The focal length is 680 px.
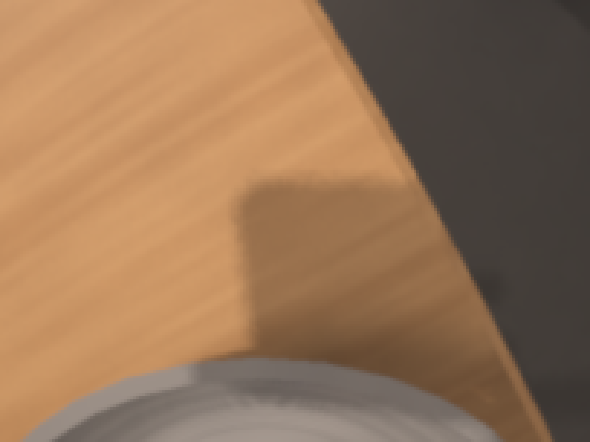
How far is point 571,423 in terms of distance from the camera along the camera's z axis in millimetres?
1096

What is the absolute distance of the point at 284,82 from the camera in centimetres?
9.8

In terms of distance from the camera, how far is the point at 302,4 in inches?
3.74

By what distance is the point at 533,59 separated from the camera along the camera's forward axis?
929mm

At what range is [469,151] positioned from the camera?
0.965 m

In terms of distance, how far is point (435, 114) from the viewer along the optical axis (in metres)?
0.950
